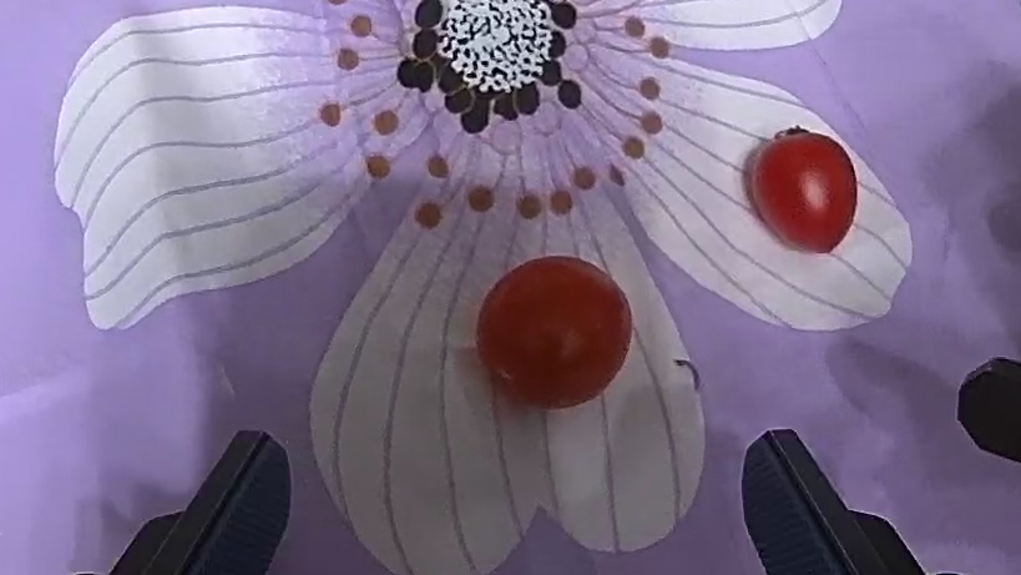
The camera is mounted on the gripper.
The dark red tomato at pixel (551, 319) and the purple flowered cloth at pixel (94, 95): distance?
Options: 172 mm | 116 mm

116 mm

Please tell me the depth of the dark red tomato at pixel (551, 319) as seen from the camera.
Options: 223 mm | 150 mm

150 mm

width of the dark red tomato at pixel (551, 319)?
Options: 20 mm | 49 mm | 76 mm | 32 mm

32 mm

